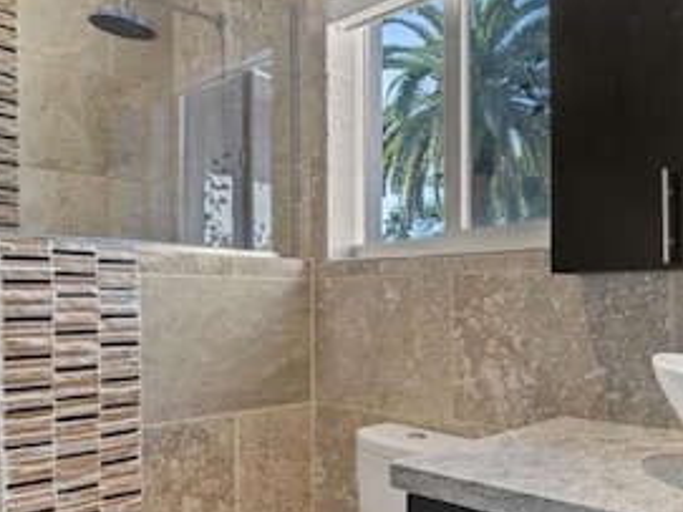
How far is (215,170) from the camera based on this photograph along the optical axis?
2.26m

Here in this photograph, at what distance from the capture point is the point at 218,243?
2.17 m

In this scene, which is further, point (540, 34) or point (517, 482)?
point (540, 34)

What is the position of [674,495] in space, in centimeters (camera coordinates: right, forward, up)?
(47, 89, -34)

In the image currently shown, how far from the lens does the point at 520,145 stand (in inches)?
72.9

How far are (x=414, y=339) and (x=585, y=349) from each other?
54 centimetres

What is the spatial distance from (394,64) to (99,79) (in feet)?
2.88

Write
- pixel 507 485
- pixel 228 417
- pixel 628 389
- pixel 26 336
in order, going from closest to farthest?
pixel 507 485 → pixel 628 389 → pixel 26 336 → pixel 228 417

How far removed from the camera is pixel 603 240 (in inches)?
54.3

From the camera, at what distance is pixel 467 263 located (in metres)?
1.78

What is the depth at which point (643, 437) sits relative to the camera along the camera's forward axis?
1270mm

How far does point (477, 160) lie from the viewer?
1.96 metres

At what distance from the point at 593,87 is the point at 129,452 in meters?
1.46

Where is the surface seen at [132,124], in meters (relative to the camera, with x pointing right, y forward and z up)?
(-0.60, 2.21, 0.38)

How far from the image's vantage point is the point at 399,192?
2190 millimetres

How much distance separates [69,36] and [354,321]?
3.86ft

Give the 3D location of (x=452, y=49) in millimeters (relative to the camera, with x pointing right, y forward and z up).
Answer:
(340, 2037, 598)

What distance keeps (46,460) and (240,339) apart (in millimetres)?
595

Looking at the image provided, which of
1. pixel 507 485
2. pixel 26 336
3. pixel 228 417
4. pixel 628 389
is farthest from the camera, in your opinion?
pixel 228 417

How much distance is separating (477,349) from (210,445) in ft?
2.75

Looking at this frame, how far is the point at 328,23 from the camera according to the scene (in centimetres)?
229

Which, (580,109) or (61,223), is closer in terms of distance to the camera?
(580,109)
